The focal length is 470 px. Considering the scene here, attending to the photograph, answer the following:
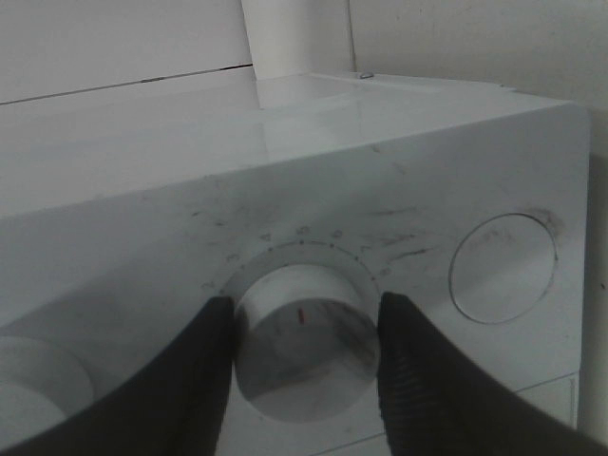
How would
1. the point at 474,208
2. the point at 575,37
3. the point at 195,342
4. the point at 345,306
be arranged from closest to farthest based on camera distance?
1. the point at 195,342
2. the point at 345,306
3. the point at 474,208
4. the point at 575,37

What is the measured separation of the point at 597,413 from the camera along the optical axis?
0.605 feet

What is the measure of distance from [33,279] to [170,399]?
59mm

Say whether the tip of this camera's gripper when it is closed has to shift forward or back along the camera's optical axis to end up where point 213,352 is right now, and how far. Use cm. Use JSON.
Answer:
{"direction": "back", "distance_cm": 2.6}

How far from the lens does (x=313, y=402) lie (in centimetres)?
11.7

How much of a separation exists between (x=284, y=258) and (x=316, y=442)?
0.205 ft

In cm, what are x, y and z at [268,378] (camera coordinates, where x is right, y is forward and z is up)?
(-0.8, 11.3, -4.0)

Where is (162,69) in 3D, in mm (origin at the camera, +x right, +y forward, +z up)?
(-244, 824, 242)

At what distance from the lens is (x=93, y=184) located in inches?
4.74

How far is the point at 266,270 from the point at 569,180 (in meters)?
0.092

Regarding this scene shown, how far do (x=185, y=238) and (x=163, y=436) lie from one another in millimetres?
60

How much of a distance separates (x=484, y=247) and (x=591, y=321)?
7.4cm

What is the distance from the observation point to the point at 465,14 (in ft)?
0.717

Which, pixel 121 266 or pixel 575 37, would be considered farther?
pixel 575 37

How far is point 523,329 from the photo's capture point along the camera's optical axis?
5.96 inches

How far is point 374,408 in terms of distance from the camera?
14.7 cm

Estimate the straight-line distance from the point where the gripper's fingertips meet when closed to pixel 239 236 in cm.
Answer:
3.0

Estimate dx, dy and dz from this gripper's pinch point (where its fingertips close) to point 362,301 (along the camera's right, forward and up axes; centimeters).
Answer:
(1.6, 1.3, 0.5)

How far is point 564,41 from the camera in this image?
0.164 meters

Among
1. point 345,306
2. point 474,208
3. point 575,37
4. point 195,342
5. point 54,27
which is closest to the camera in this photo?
point 195,342

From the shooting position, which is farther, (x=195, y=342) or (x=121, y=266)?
(x=121, y=266)

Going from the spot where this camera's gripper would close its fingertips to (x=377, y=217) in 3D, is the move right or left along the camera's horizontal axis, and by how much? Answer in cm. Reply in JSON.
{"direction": "right", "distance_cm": 2.0}

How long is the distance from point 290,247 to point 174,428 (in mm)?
63

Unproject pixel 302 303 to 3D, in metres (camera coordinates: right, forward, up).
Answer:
(0.000, 0.110, -0.022)

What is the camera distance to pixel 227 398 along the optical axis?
0.365ft

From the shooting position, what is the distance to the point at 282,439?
0.468 ft

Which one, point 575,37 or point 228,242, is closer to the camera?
point 228,242
